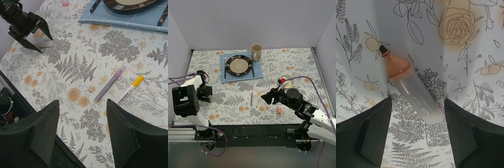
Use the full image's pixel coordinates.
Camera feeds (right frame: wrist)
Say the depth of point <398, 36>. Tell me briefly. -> Measured from the camera, point <398, 36> is 107 millimetres away.
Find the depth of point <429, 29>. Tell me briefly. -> Relative to the camera, point <429, 29> sits at a depth of 102 millimetres.
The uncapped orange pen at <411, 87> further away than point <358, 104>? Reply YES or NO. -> NO
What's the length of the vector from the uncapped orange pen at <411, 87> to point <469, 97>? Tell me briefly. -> The estimated distance from point <469, 97> to the uncapped orange pen at <411, 87> is 66 millimetres.
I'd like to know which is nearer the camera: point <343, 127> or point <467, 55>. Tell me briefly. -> Comparing how far point <343, 127> and point <467, 55> are from the camera, the nearer is point <343, 127>.
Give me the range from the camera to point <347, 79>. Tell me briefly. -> The z-distance from the camera to point <347, 79> is 137 millimetres.
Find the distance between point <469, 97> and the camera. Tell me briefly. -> The distance between the lens and point <469, 97> is 146 millimetres.
